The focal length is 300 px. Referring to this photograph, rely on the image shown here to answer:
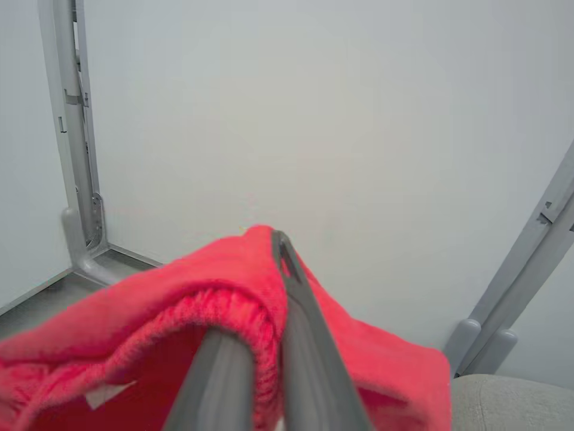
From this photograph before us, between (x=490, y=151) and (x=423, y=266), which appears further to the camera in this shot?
(x=423, y=266)

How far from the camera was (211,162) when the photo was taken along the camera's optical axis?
0.66m

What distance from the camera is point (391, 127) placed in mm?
537

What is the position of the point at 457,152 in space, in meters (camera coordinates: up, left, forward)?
(0.106, -0.287, 0.521)

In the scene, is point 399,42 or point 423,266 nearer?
point 399,42

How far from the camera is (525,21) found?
1.427ft

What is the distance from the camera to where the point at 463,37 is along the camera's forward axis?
0.46 meters

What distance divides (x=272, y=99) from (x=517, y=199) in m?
0.46

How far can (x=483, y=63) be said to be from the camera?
0.47 m

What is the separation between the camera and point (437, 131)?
520 millimetres

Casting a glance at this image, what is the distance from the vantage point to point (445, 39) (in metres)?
0.47

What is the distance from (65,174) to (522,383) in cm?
92.3

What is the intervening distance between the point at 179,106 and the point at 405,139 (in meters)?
0.47

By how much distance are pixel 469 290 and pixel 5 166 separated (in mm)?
952

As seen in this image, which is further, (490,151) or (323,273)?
(323,273)

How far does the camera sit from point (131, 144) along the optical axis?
0.71m

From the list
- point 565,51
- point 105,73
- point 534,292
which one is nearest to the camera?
point 565,51

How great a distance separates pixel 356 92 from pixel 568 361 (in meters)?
0.67

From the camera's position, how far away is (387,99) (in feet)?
1.72

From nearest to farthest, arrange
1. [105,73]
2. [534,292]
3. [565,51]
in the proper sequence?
1. [565,51]
2. [534,292]
3. [105,73]

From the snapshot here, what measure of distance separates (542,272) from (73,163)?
3.368ft

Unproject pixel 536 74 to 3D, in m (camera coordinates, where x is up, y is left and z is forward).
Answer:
(0.205, -0.363, 0.455)

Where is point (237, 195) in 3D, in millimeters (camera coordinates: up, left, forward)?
(47, 114, 671)
